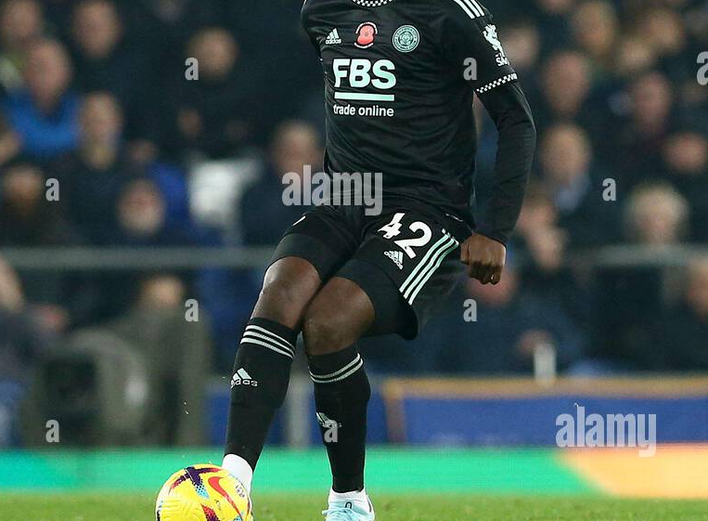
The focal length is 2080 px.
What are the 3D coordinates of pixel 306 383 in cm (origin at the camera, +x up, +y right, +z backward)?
(-68, -26, -1153)

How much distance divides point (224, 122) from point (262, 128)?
25cm

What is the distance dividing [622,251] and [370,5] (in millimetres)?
5037

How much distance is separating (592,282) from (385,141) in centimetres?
506

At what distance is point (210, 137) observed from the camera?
1286 cm

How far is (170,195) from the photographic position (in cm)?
1244

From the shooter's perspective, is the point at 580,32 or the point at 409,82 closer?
the point at 409,82

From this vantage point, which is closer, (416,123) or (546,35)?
(416,123)

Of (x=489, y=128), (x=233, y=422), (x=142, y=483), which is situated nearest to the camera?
(x=233, y=422)

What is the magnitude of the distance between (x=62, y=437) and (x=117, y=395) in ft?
1.23

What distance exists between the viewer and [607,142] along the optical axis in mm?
12892

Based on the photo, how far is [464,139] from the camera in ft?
23.5

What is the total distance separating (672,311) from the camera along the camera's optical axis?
467 inches

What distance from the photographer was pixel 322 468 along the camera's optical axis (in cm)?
1074

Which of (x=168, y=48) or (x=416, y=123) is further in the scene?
(x=168, y=48)

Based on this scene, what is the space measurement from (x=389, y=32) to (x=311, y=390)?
15.6ft

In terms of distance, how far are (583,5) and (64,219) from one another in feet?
12.2

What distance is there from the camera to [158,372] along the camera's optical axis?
11.3 meters

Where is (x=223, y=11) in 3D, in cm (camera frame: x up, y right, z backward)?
(161, -85, -1346)

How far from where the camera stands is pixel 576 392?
1136cm

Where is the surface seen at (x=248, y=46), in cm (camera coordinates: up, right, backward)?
(137, -68, -1334)

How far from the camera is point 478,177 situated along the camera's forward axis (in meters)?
12.3

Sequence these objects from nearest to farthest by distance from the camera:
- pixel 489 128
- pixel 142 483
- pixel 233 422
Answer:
pixel 233 422 < pixel 142 483 < pixel 489 128
